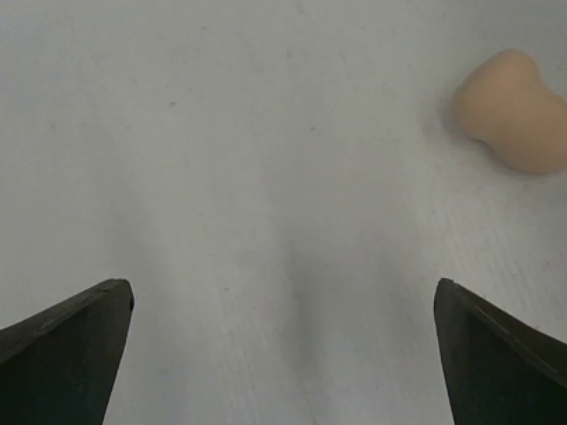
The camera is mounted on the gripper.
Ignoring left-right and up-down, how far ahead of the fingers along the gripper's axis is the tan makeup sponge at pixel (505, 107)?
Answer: Ignoring sideways offset, the tan makeup sponge at pixel (505, 107) is ahead of the fingertips along the gripper's pointing direction by 9.0cm.
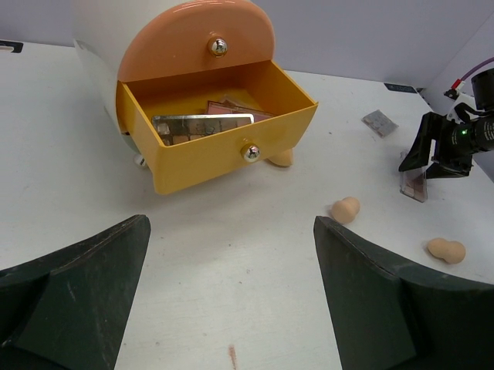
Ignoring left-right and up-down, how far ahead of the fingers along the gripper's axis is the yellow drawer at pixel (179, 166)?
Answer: Ignoring sideways offset, the yellow drawer is ahead of the fingertips along the gripper's pointing direction by 13.7cm.
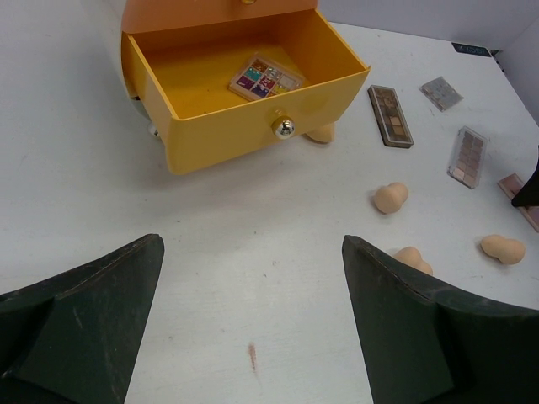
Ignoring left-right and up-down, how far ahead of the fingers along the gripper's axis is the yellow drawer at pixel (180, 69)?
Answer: Ignoring sideways offset, the yellow drawer is ahead of the fingertips along the gripper's pointing direction by 27.6cm.
